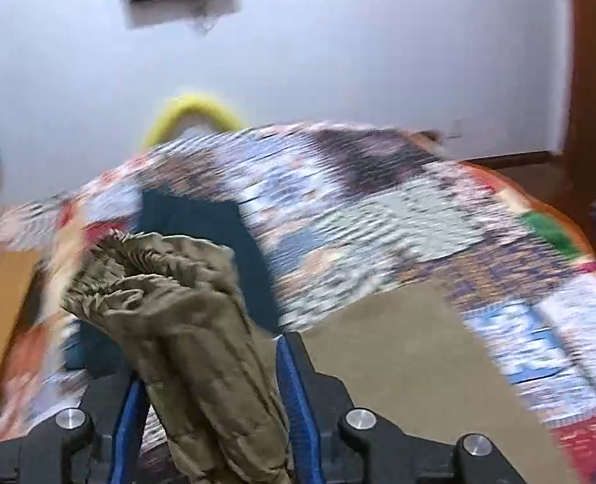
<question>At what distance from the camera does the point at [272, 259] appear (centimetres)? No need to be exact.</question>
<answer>Approx. 58 centimetres</answer>
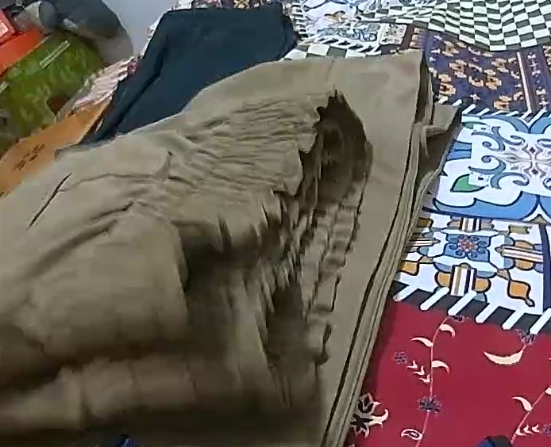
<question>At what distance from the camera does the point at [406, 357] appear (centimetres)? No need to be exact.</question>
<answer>Approx. 16 centimetres</answer>
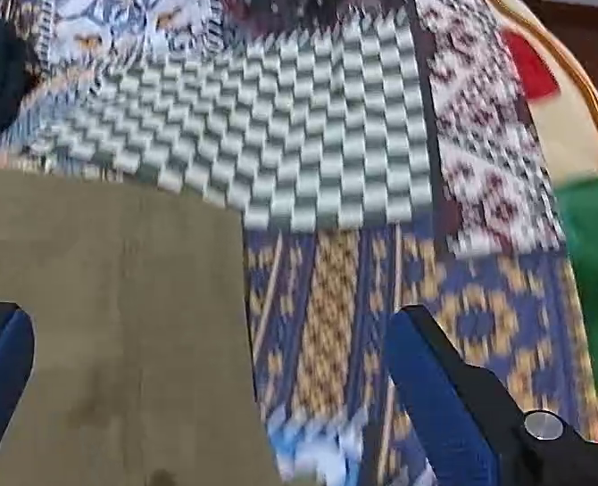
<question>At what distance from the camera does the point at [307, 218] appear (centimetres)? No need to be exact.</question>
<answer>Approx. 35 centimetres</answer>
